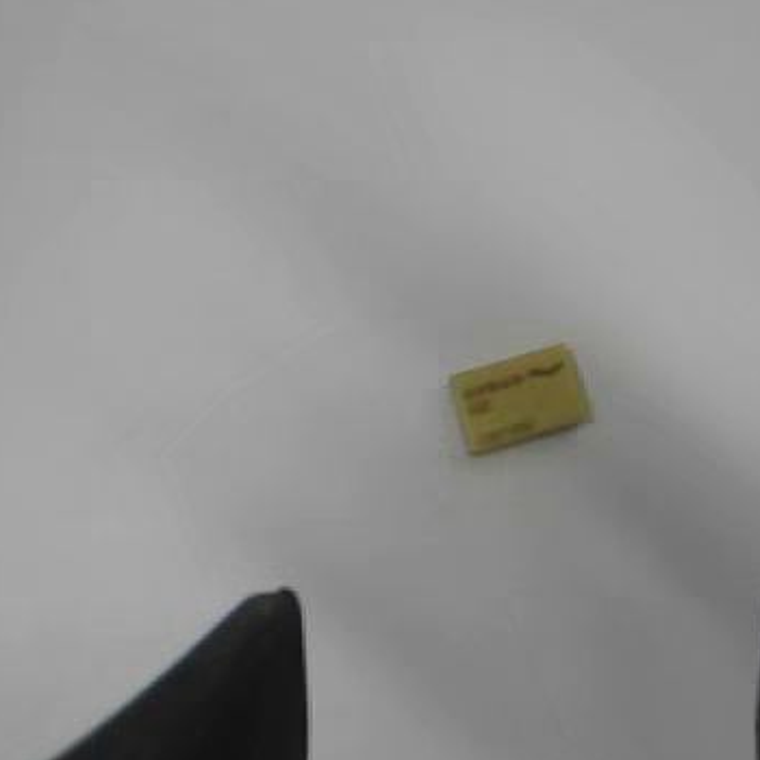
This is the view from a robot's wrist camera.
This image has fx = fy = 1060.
does the gripper's pointing line pass within 50 millimetres of the yellow eraser located at (530,396)
Yes or no?

yes

70 millimetres forward along the gripper axis — would that still leave it short of the yellow eraser located at (530,396)? Yes or no?

yes

